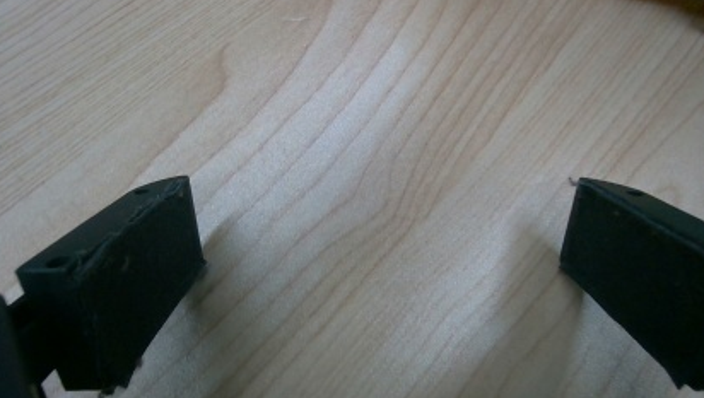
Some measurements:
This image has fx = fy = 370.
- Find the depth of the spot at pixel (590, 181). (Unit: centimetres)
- 8.0 cm
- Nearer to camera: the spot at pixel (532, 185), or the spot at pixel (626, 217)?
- the spot at pixel (626, 217)
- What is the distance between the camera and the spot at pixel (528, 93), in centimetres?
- 12.0 cm
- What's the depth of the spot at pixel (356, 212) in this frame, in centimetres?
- 10.3 cm
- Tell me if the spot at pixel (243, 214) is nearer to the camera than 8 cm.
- no
